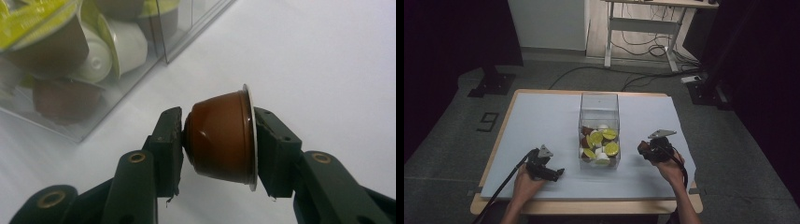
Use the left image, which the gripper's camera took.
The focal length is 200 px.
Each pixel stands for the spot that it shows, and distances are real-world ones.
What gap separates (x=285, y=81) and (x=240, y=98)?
5.41 inches

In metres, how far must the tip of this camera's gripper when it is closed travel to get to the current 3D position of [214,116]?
0.024

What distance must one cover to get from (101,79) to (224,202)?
0.140 meters

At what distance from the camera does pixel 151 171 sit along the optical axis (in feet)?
0.209

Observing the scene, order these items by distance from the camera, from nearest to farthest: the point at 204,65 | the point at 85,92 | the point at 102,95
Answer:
the point at 85,92 → the point at 102,95 → the point at 204,65

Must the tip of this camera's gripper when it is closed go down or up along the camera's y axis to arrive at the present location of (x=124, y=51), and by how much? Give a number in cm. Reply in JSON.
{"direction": "up", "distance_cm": 5.5}

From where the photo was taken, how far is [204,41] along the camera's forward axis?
0.226 metres

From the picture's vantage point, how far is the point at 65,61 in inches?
4.83

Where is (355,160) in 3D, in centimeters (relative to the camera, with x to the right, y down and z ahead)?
(13.7, 4.3, 17.4)

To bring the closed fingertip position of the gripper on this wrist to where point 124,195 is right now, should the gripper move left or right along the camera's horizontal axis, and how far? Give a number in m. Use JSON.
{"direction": "left", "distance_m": 0.028}

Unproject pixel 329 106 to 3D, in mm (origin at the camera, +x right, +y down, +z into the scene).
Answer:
(128, -5, 196)

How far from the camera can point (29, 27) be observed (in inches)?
4.12

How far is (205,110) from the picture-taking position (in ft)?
0.300

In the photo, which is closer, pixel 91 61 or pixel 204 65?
pixel 91 61

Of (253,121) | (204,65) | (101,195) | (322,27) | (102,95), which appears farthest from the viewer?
(322,27)

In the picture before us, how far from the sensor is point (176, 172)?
80 mm

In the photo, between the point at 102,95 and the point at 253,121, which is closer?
the point at 253,121

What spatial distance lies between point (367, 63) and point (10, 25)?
0.305 meters

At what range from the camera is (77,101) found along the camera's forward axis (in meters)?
0.150

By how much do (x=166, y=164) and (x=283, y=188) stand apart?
0.045 m

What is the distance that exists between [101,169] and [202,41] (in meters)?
0.163

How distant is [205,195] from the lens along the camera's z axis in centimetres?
15.9

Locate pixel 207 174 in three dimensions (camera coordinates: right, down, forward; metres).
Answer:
(0.005, 0.028, 0.092)

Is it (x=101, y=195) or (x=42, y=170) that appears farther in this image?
(x=42, y=170)

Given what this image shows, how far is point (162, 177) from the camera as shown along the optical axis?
7.6 centimetres

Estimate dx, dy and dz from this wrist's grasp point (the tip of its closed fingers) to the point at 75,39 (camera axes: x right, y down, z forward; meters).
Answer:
(-0.080, -0.049, 0.004)

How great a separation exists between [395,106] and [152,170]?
248 mm
